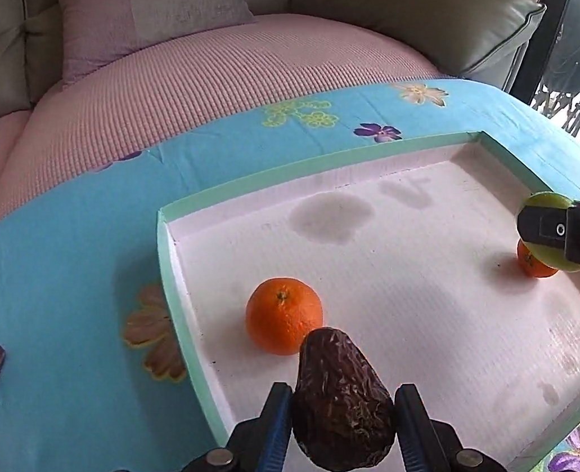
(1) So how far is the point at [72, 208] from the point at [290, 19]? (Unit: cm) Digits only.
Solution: 65.9
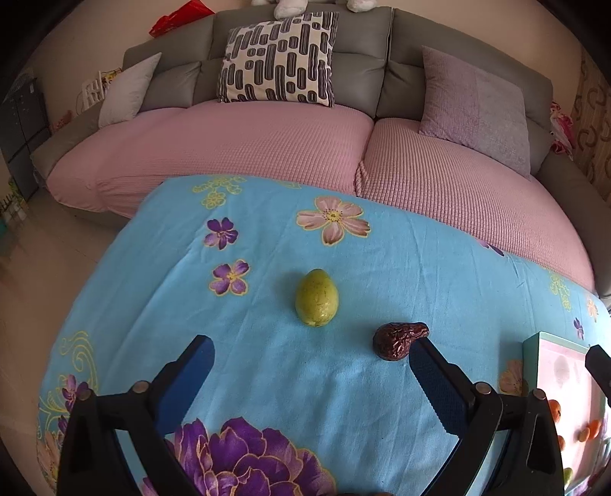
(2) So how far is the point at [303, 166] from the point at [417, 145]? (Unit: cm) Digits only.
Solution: 30.2
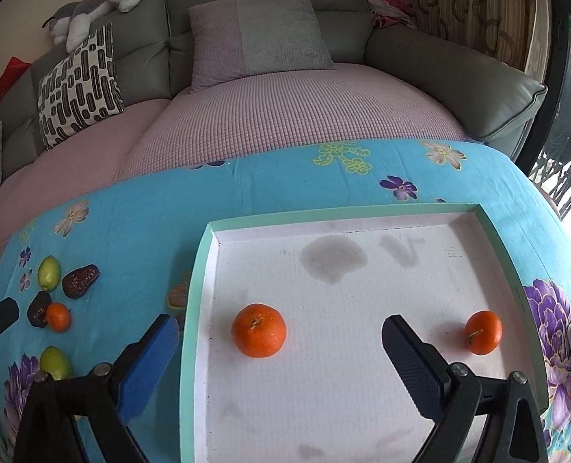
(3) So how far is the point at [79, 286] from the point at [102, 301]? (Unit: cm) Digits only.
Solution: 4.0
